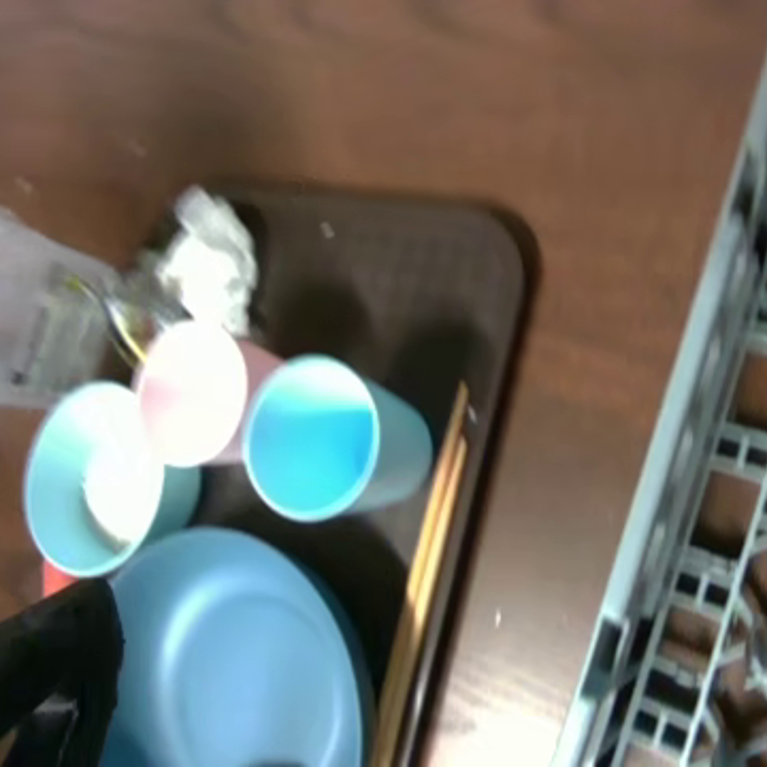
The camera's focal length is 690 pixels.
Operator: Which edge of the image, right or left, is the pink cup closer to than the gripper is?
Robot: Left
Operator: Is a rightward sweep from the image centre the one that risks meeting the pink cup?
Robot: No
